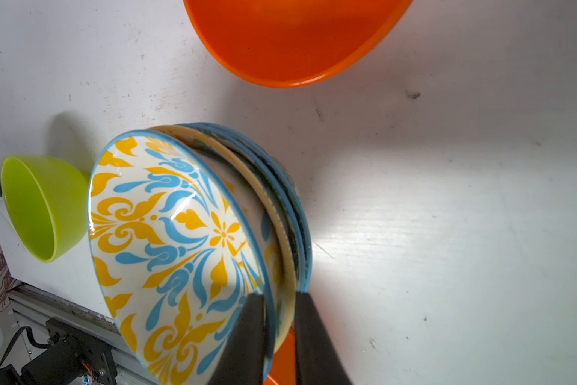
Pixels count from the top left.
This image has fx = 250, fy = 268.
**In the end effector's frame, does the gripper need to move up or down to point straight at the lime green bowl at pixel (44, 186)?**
down

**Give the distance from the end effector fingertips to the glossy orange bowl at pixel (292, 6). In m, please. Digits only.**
0.139

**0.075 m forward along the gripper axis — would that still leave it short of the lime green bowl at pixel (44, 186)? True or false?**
true

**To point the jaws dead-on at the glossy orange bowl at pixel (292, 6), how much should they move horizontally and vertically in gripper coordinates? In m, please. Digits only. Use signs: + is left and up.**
[-0.008, 0.098]

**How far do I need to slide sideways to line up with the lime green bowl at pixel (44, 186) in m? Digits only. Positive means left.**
0.223

